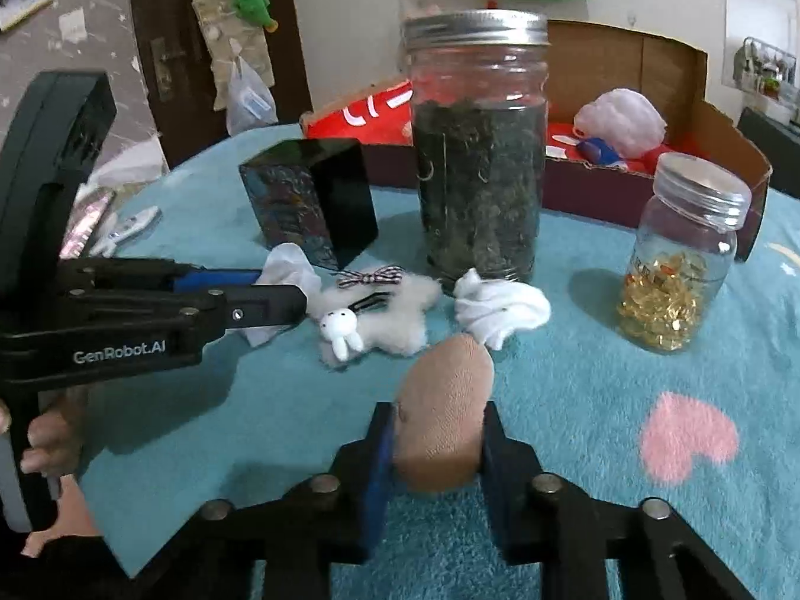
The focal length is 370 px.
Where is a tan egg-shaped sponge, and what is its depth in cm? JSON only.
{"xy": [444, 410], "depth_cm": 10.6}
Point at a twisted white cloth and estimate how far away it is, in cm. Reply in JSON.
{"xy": [500, 306], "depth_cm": 13.5}
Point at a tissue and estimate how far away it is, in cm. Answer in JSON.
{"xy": [287, 268], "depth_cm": 17.7}
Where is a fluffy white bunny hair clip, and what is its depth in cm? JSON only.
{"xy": [376, 315], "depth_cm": 15.5}
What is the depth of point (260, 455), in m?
0.12
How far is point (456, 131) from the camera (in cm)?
12.1
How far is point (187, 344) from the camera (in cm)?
9.9
